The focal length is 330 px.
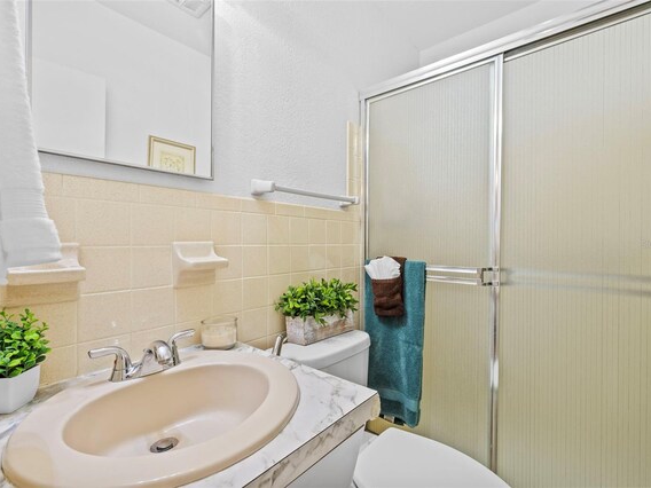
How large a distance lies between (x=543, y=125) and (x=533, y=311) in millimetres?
640

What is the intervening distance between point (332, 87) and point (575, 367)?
1.37 metres

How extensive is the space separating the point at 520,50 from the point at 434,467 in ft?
4.74

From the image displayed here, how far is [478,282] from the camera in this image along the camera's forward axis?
1.26 m

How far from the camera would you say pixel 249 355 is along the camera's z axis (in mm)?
812

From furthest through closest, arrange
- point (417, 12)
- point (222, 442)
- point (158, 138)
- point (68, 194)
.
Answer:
point (417, 12) > point (158, 138) > point (68, 194) > point (222, 442)

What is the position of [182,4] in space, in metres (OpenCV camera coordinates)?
(-0.40, -0.67, 0.91)

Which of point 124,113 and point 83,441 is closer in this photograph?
point 83,441

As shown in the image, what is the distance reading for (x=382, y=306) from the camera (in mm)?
1317

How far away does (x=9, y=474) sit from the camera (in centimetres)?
39

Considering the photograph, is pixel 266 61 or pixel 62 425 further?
pixel 266 61

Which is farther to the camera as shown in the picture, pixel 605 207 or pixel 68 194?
pixel 605 207

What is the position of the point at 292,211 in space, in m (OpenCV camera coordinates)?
(-0.12, -0.12, 1.22)

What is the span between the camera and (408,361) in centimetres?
129

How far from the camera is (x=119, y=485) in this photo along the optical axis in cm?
38

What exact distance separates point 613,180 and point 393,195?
2.39 feet

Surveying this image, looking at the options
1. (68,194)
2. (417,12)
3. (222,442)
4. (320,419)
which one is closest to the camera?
(222,442)

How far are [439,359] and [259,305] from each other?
79 cm

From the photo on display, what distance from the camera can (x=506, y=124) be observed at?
122 centimetres

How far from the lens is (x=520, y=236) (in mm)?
1190

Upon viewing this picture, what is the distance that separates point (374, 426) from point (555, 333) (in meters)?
0.89

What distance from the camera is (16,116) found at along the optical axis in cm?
37

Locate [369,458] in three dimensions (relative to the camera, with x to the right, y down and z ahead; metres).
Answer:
(0.14, 0.71, 1.10)
